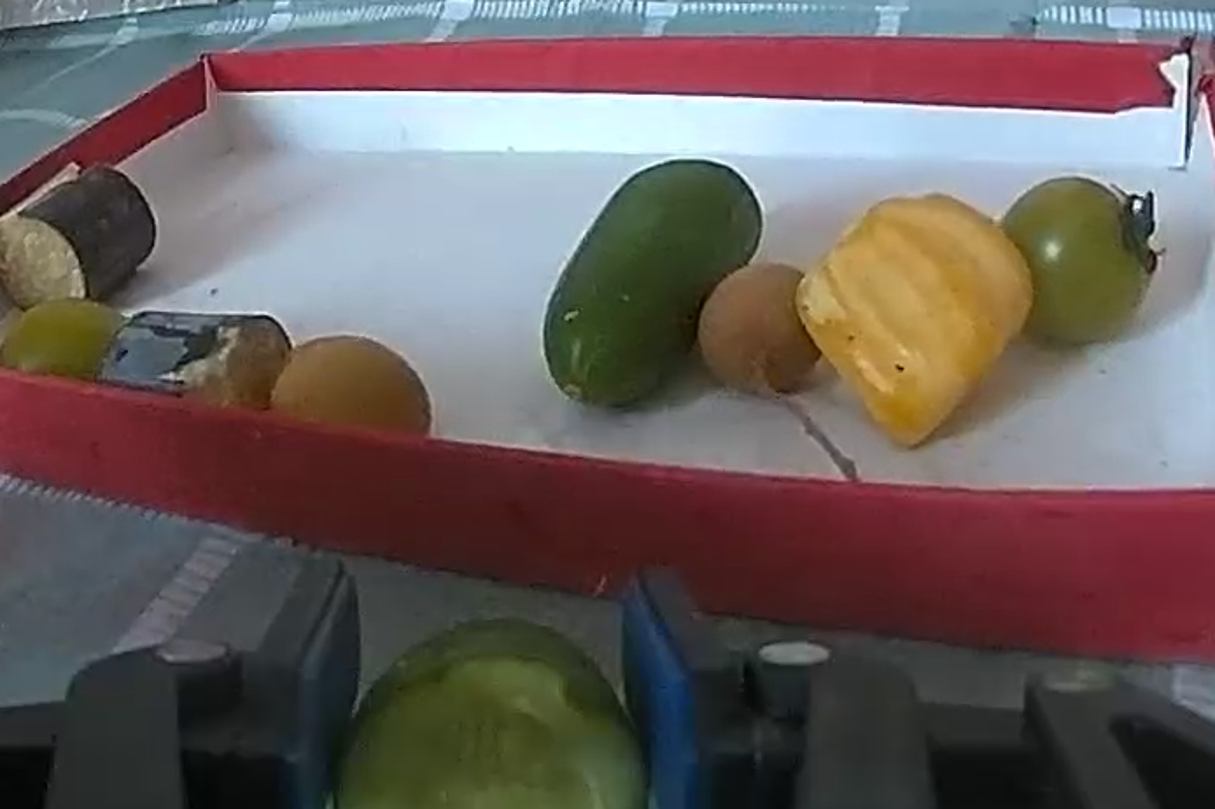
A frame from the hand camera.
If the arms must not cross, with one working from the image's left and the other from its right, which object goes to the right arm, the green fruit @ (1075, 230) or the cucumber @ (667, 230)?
the green fruit

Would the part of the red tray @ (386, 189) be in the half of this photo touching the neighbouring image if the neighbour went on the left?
yes

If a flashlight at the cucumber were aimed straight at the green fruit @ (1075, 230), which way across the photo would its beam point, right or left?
right

